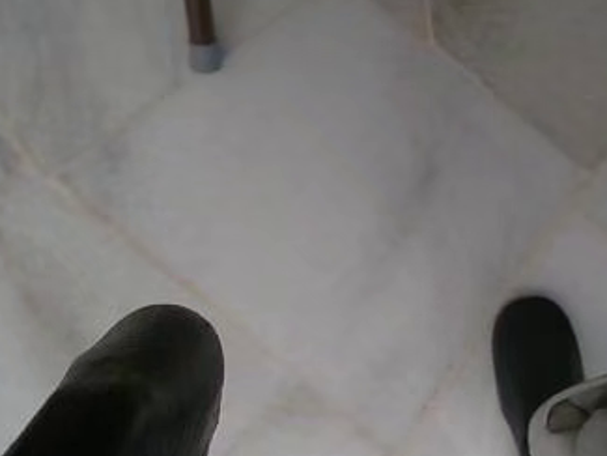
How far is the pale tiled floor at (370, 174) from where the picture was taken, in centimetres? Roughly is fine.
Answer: roughly 61 cm
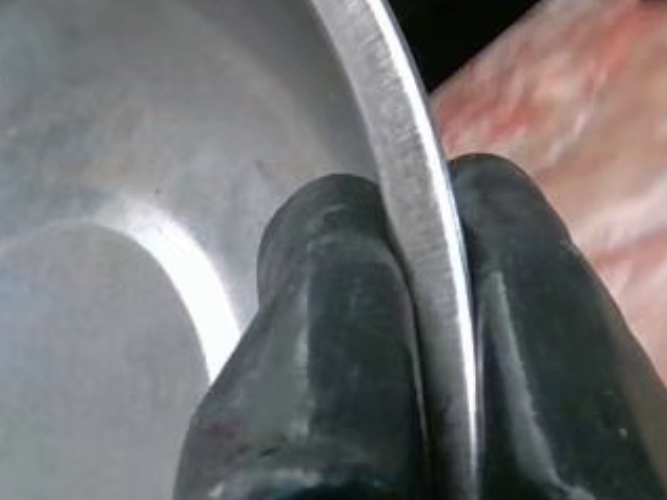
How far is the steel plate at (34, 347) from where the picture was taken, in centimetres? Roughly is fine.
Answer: roughly 15 cm
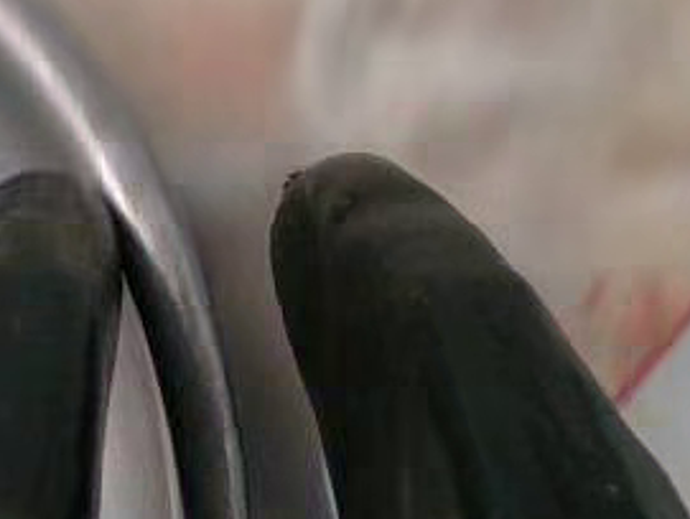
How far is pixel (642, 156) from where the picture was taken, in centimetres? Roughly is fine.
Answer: roughly 13 cm
